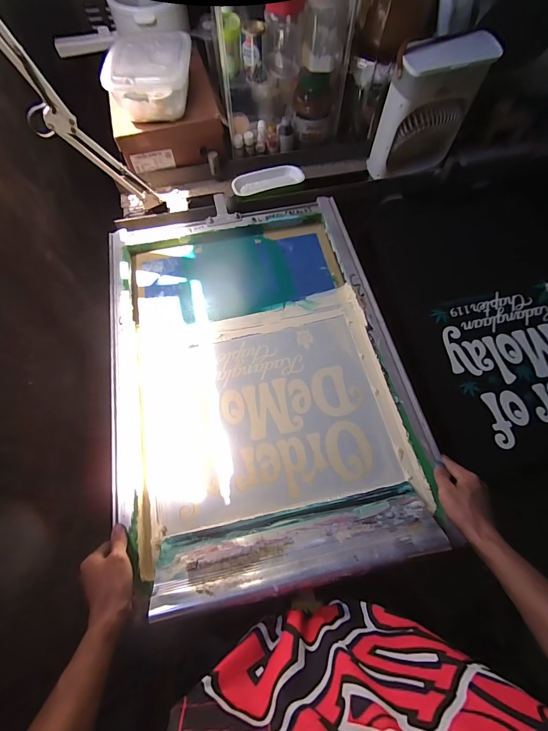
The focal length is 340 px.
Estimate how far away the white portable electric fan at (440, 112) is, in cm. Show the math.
Edges: (469, 31), (388, 178)
True size: about 39.3 cm
Size in pixels = sqrt((469 - 388)^2 + (178 - 31)^2) = 168 px
Distance from the camera = focal length * true size / size in pixels = 340 * 39.3 / 168 = 79.5 cm
